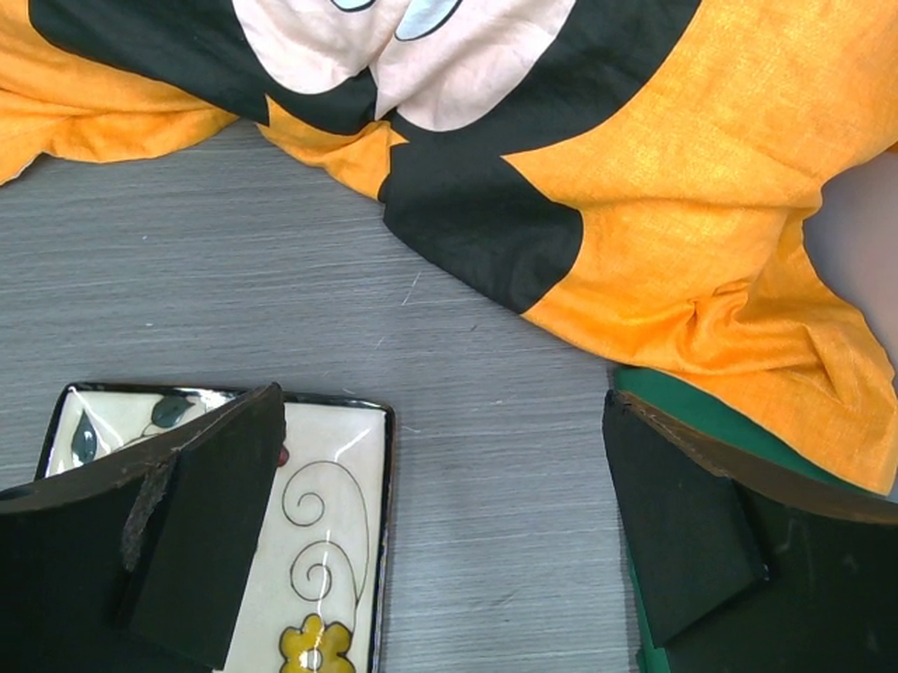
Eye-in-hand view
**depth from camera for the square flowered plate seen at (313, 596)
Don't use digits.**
Thirteen inches

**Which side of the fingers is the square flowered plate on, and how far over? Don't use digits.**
Three inches to the left

